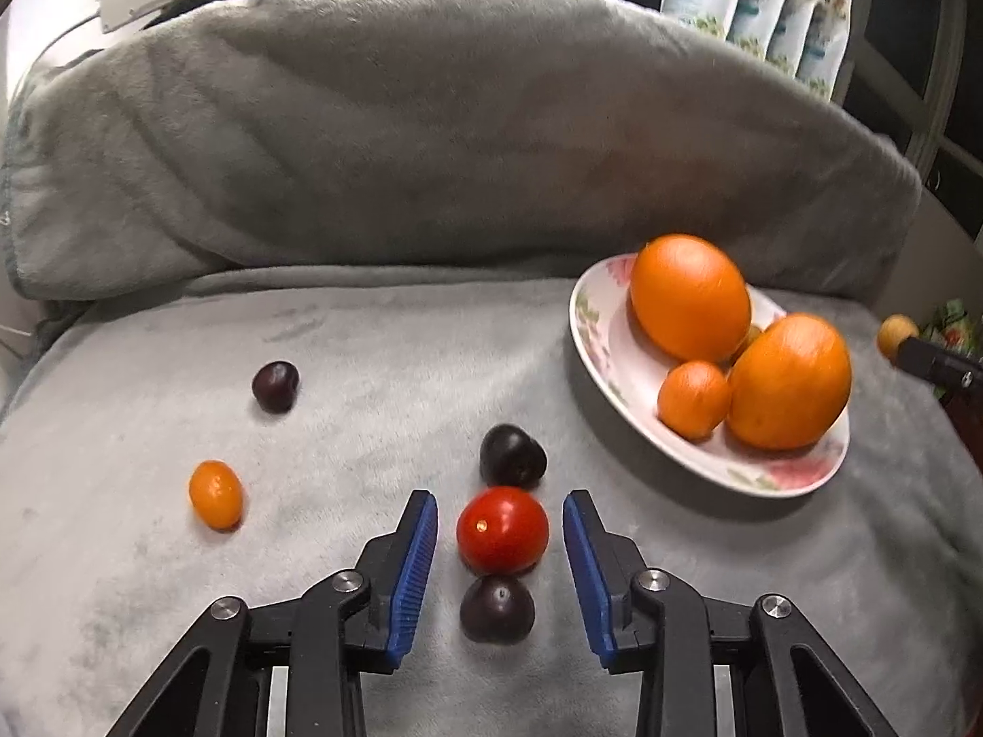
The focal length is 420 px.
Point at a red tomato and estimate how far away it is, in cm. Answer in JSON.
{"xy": [502, 532], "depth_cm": 12.8}
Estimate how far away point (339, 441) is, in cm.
17.3
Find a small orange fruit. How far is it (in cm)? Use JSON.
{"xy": [695, 394], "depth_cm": 17.2}
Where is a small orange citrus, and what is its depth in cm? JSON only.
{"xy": [789, 382], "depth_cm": 14.9}
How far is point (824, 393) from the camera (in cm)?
14.2
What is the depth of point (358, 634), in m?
0.067
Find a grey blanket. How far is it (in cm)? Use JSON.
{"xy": [329, 471], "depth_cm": 16.3}
